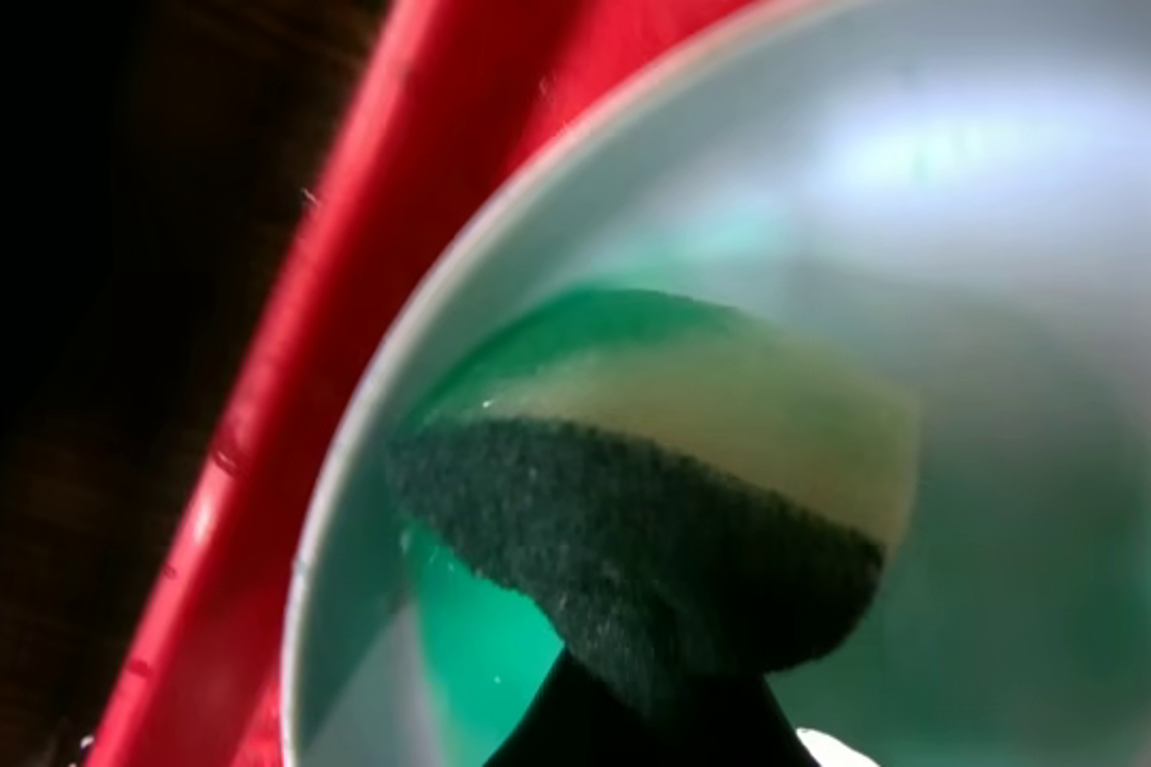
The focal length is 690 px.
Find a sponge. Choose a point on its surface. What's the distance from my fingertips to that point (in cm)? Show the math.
Where the fingertips would meet: at (653, 629), depth ≈ 9.5 cm
Sponge: at (651, 459), depth ≈ 6.9 cm
Ahead = object depth - fingertip depth = 6.9 - 9.5 = -2.6 cm
Right of the fingertips ≈ 0.0 cm
Down from the fingertips ≈ -2.6 cm
Distance = sqrt(ahead^2 + right^2 + down^2) = sqrt((-2.6)^2 + 0.0^2 + (-2.6)^2) = 3.7 cm
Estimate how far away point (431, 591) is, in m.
0.088
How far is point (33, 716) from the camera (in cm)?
10.1
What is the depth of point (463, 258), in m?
0.079
